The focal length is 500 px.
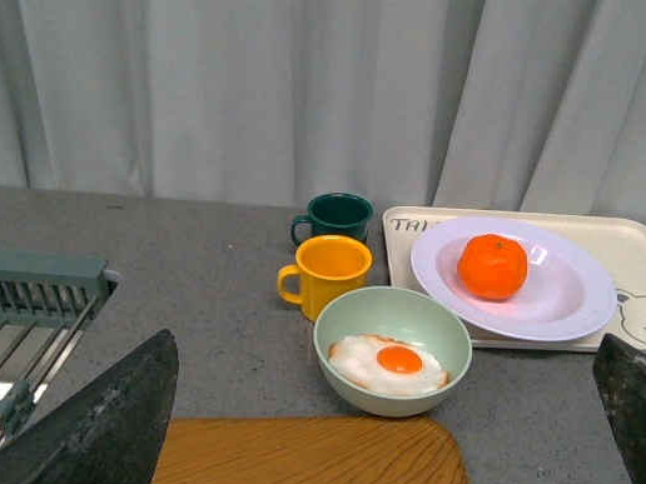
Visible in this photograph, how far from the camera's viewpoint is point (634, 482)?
3.34 inches

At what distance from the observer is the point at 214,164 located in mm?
701

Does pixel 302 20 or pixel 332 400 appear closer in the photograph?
pixel 332 400

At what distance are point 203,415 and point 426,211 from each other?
42.6 centimetres

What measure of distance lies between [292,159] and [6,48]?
1.291 feet

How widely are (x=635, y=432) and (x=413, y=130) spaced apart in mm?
595

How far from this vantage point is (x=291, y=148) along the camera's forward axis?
681mm

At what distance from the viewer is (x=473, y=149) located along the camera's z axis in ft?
2.142

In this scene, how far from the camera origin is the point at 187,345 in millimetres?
483

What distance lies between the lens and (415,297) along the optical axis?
471 millimetres

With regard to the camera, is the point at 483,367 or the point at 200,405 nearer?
the point at 200,405

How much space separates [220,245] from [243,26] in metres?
0.266

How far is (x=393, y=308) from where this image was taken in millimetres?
478

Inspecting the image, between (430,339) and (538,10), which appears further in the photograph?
(538,10)

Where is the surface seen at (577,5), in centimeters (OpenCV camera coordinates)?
(29.2, -27.1, 56.9)

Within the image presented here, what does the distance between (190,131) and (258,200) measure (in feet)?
0.431

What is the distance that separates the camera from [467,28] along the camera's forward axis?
593 millimetres

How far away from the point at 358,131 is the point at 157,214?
0.986 ft

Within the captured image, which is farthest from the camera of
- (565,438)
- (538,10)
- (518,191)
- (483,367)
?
(518,191)

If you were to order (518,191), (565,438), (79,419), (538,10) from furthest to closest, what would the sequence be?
(518,191) → (538,10) → (565,438) → (79,419)

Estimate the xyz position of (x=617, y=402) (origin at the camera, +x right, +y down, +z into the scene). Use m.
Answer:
(0.054, 0.030, 0.089)

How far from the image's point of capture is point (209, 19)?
0.601 meters

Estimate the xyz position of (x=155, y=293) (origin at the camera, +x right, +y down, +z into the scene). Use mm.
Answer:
(-185, 57, 556)
